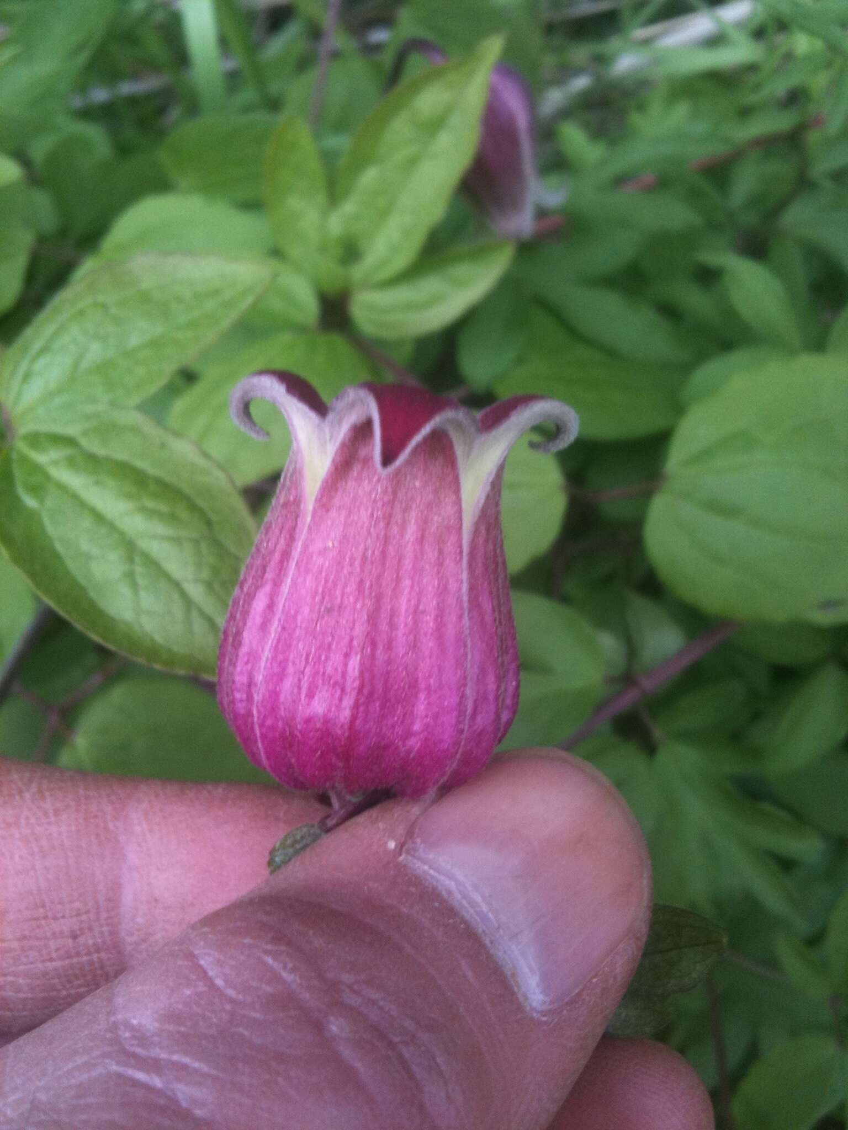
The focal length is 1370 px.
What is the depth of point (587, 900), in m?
0.096
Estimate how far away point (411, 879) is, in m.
0.097
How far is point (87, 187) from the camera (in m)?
0.154
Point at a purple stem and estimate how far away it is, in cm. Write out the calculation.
Pixel: (652, 679)
Endpoints: (560, 747), (734, 621)
Apparent size = √((734 - 560)² + (747 - 621)²) = 215 px
Actual size ≈ 2.0 cm
Depth = focal length × actual size / apparent size = 1370 × 2.0 / 215 = 12.7 cm
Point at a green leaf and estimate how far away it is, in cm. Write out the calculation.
Pixel: (411, 164)
Endpoints: (354, 281), (485, 40)
Apparent size = √((485 - 354)² + (281 - 40)²) = 274 px
Actual size ≈ 2.5 cm
Depth = focal length × actual size / apparent size = 1370 × 2.5 / 274 = 12.5 cm
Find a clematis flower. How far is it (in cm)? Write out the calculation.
Pixel: (378, 589)
Endpoints: (347, 792), (408, 389)
Apparent size = √((408 - 347)² + (792 - 389)²) = 408 px
Actual size ≈ 2.7 cm
Depth = focal length × actual size / apparent size = 1370 × 2.7 / 408 = 9.1 cm
